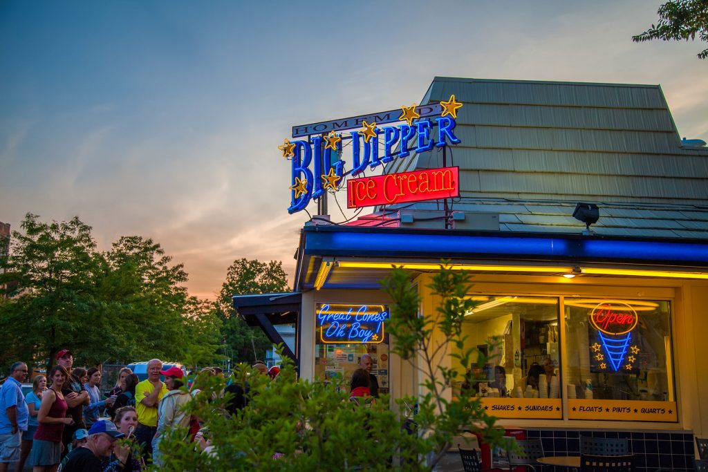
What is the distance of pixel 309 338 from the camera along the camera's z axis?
38.3 ft

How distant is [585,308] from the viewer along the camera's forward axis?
9438 millimetres

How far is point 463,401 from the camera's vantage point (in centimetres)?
281

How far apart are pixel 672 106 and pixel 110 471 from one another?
50.7 ft

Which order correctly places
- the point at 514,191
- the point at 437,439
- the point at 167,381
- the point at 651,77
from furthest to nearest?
the point at 651,77 → the point at 514,191 → the point at 167,381 → the point at 437,439

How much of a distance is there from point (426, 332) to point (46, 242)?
27.4 metres

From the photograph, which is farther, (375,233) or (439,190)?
(439,190)

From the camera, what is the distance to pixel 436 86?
13.5 metres

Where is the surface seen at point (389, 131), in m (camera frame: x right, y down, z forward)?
(0.70, -2.04, 12.42)

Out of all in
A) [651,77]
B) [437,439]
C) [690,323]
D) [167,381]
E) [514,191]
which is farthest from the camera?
[651,77]

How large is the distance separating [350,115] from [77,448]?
9.48 metres

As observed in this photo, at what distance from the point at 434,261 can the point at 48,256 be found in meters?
23.7

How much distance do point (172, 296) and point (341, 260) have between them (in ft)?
105

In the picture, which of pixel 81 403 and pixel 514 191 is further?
pixel 514 191

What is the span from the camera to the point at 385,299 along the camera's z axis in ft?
39.2

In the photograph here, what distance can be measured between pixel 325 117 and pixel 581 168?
19.2 metres

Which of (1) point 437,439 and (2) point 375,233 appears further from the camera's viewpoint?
(2) point 375,233

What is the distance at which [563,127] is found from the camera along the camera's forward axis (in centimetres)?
1323

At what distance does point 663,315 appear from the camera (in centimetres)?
945

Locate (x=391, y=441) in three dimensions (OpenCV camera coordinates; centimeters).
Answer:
(19, 102, 317)

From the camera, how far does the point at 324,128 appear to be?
12555mm

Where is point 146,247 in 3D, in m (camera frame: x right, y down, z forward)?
(-13.21, 0.75, 40.44)

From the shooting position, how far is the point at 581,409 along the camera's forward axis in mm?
9062
